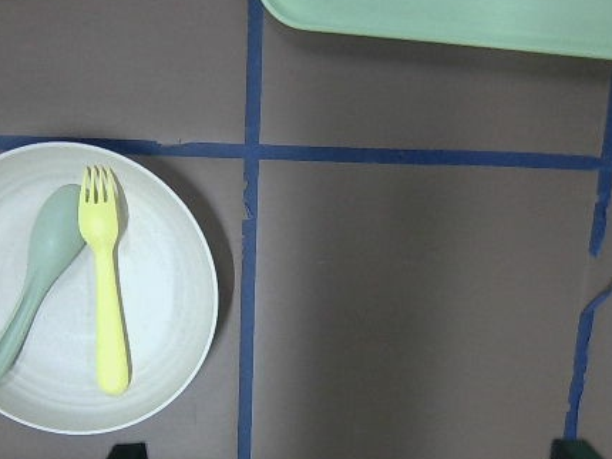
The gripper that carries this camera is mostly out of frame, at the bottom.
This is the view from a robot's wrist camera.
tcp to the fork at 98,218 along the approach axis, how far
A rough figure will do.
around 29 cm

How far are the gripper fingertips from the grey-green spoon at 54,244? A rough figure will do.
around 34 cm

Relative to where the hand is now, is the fork at 98,218 left or right?
left

